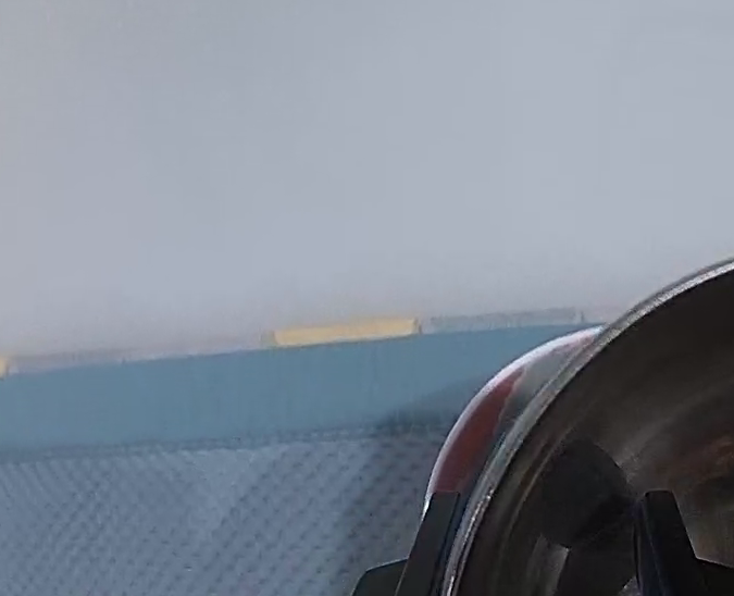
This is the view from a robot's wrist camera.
Based on this photo, what's the distance between the spot at (411,228) and the spot at (413,166), in centimetres? Return JSON.
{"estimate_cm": 2.8}
dist the spot at (241,216) to the spot at (129,171), in centimetres? Return JSON.
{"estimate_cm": 6.3}
Length of the straight line joining the spot at (444,114) and the spot at (194,261), in centimetres? Return JSON.
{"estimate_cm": 11.7}
